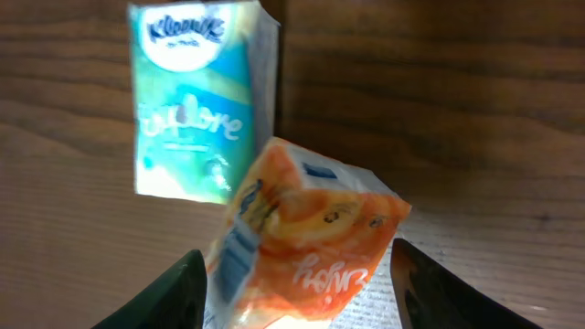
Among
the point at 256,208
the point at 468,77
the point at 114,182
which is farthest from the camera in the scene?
the point at 114,182

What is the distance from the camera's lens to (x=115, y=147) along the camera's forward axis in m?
0.15

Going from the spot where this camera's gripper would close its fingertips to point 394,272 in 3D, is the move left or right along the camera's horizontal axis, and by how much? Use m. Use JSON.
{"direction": "right", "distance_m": 0.034}

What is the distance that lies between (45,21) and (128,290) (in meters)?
0.15

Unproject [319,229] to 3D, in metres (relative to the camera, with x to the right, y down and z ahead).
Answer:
(0.009, 0.020, 0.087)

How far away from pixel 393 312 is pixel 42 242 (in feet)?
0.65

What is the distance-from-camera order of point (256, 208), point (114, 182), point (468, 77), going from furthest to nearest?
1. point (114, 182)
2. point (468, 77)
3. point (256, 208)

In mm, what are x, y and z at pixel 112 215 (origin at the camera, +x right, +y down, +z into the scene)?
(-96, 28, 159)

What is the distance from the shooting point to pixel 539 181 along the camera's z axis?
0.11 meters

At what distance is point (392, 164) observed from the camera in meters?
0.12

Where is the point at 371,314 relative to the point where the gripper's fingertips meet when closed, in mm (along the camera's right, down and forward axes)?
(36, 31, 34)

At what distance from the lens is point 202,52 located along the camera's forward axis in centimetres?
10.0

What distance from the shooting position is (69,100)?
157mm

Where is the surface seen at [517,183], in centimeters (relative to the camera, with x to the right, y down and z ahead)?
(8.4, 0.7, 10.9)

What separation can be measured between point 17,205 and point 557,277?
27.2cm

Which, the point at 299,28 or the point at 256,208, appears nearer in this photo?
the point at 256,208

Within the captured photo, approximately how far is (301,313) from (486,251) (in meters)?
0.08

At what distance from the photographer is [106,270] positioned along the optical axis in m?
0.17

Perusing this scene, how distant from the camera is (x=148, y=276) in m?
0.16

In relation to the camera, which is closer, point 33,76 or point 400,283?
point 400,283

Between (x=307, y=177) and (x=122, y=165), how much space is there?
116 millimetres

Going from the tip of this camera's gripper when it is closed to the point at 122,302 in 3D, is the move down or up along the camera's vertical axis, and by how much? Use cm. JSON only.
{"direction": "down", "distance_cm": 4.4}

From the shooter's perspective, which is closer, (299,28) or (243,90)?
(243,90)

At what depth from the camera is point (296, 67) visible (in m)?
0.12

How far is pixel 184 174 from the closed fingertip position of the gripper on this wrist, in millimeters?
51

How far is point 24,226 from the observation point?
177 mm

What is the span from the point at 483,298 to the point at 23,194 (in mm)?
229
